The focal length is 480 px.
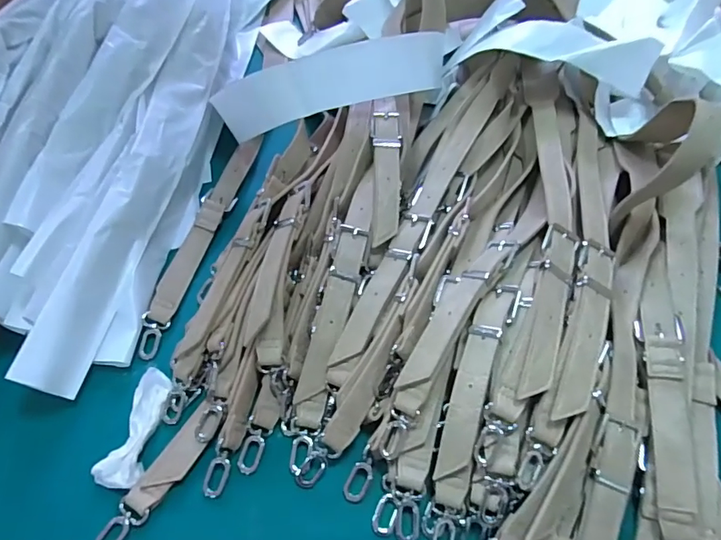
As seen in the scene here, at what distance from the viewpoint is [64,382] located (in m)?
0.398

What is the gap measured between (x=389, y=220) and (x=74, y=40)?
364mm

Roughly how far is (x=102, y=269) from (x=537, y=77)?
1.885 feet

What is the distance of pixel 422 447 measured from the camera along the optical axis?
0.374 m

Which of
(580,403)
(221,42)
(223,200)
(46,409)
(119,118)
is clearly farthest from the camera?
(221,42)

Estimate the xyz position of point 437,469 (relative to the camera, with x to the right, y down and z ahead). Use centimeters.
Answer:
(5.7, 14.9, 36.4)

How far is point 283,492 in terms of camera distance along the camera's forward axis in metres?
0.381

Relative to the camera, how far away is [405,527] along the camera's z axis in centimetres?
36.1

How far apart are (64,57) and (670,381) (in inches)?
24.30

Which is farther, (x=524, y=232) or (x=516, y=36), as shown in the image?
(x=516, y=36)

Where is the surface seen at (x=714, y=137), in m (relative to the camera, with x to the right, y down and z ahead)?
(0.289, -0.109, 0.409)

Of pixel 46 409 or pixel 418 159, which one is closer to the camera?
pixel 46 409

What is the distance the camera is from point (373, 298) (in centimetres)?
42.4

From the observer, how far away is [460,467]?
0.358 m

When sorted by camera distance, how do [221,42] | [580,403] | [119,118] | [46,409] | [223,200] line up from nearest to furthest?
[580,403] < [46,409] < [119,118] < [223,200] < [221,42]

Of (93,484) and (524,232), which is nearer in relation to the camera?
(93,484)

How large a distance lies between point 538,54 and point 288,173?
31.6cm

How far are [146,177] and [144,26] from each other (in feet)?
0.612

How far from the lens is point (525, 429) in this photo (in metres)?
0.368

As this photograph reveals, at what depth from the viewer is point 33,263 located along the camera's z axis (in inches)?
15.99

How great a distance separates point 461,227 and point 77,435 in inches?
14.95

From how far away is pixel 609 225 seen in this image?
47.5cm

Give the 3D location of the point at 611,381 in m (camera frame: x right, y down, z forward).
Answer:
(0.195, 0.087, 0.386)
